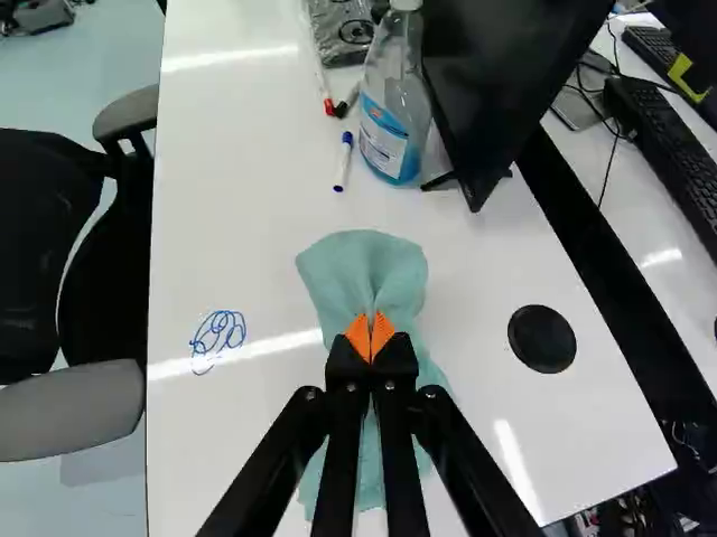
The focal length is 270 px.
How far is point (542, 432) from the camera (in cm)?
31.5
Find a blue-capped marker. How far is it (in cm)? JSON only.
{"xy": [344, 163], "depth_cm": 43.9}
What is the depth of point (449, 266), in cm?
39.0
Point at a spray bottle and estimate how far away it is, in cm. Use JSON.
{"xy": [397, 106], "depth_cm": 32.7}
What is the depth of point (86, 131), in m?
1.50
